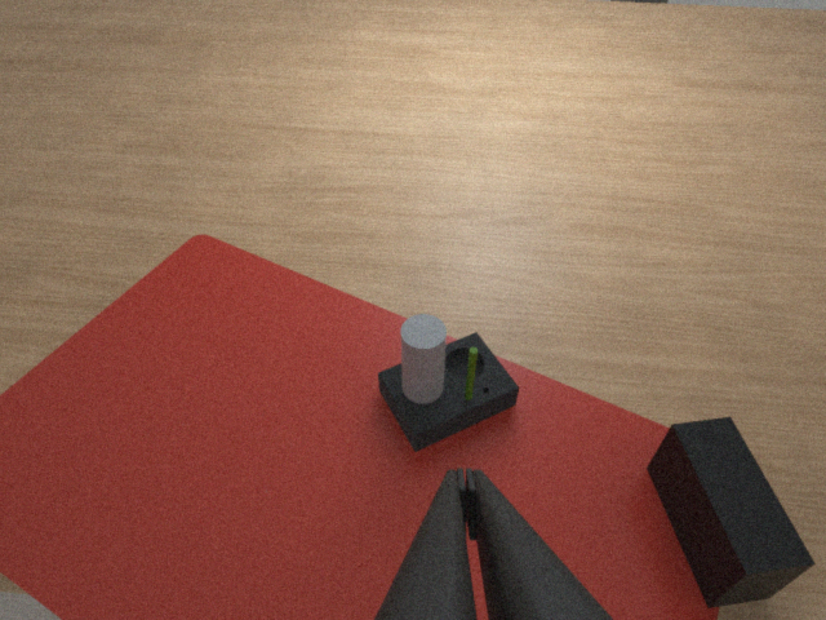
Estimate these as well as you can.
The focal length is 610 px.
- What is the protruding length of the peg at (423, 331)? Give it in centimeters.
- 6.0 cm
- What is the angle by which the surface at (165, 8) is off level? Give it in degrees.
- 0 degrees
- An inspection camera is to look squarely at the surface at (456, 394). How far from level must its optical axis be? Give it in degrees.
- 90 degrees
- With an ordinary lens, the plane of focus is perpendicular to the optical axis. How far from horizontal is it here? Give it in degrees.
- 42 degrees
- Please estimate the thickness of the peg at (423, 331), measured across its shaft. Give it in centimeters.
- 2.9 cm
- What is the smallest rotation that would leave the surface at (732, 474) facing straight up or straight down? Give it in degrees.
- 0 degrees
